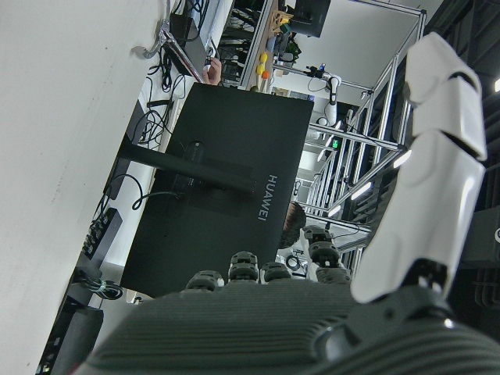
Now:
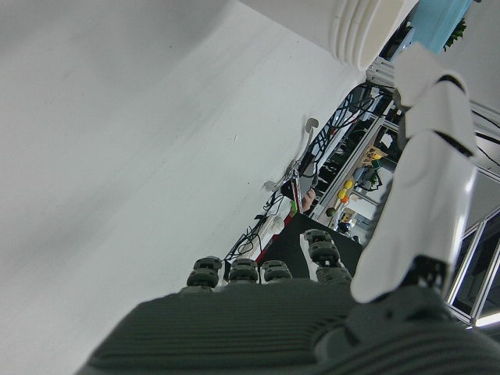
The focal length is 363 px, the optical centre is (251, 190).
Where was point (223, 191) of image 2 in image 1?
[74, 57]
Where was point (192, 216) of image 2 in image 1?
[45, 86]
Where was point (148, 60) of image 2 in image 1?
out of view
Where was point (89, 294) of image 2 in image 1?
out of view
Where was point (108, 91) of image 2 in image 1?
out of view
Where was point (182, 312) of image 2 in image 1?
on the gripper
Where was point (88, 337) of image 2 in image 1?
out of view
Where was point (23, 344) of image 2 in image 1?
out of view
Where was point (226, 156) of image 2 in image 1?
[52, 12]
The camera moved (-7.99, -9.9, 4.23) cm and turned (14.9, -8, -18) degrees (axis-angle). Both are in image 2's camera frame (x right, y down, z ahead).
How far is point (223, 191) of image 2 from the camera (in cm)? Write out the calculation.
Same point in image 1: (74, 57)
Lens distortion: small
Without the rotation = (74, 57) rotated by (-14.9, 8, 18) degrees = (172, 125)
Parallax in y = 125 - 191 = -66 px
Pixels from centre = 125 - 190 = -65 px
Depth = (focal length · move down - pixels from centre · move ahead) / parallax = (363 · (-9.9) - (-65) · 4.23) / (-66) = (-3593.7 - (-274.95)) / (-66) = -3318.75 / (-66) = 50.3 cm
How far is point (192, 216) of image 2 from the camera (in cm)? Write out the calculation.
Same point in image 1: (45, 86)
Lens distortion: small
Without the rotation = (45, 86) rotated by (-14.9, 8, 18) degrees = (139, 141)
Parallax in y = 141 - 216 = -75 px
Pixels from centre = 141 - 190 = -49 px
Depth = (focal length · move down - pixels from centre · move ahead) / parallax = (363 · (-9.9) - (-49) · 4.23) / (-75) = (-3593.7 - (-207.27)) / (-75) = -3386.43 / (-75) = 45.2 cm
